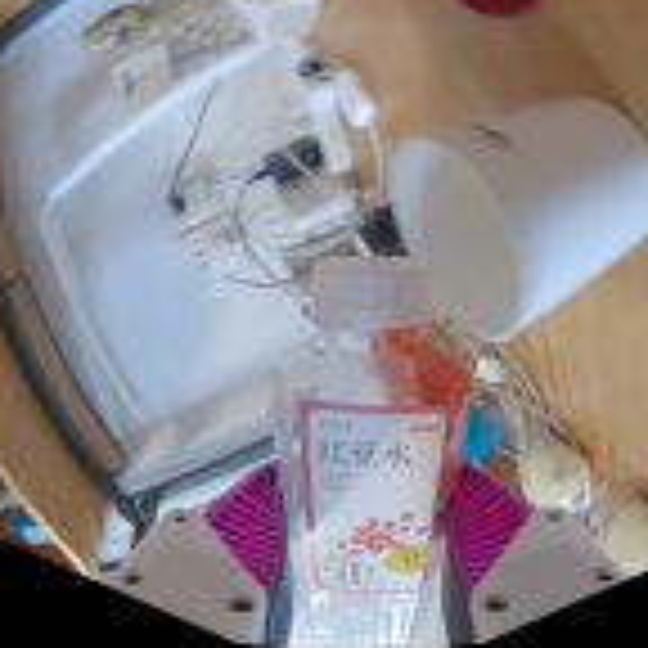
Tell me the distance between the spot at (195, 47) and the spot at (515, 285). [cm] Answer in a sentence. Answer: Measured point to point, the spot at (195, 47) and the spot at (515, 285) are 54.8 cm apart.
Check whether the distance from the camera to the spot at (533, 411) exceeds 60 cm. Return a boolean. Answer: false
The spot at (195, 47) or the spot at (515, 285): which one is nearer the camera? Answer in a sentence. Answer: Of the spot at (195, 47) and the spot at (515, 285), the camera is closer to the spot at (515, 285).
The spot at (443, 200) and the spot at (150, 200): which of them is farther from the lens? Answer in a sentence. Answer: Of the spot at (443, 200) and the spot at (150, 200), the one sitting further away is the spot at (150, 200).
